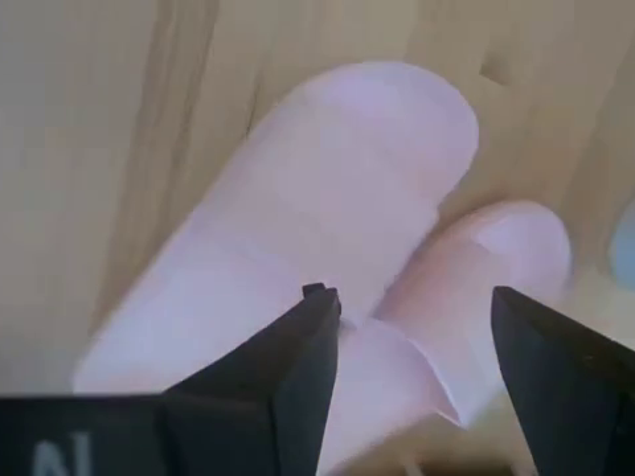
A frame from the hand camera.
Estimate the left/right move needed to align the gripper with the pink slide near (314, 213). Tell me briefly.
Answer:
4.8 centimeters to the left, approximately.
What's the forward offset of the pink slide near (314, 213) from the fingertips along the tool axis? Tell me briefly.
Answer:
The pink slide near (314, 213) is 13.0 centimeters ahead.
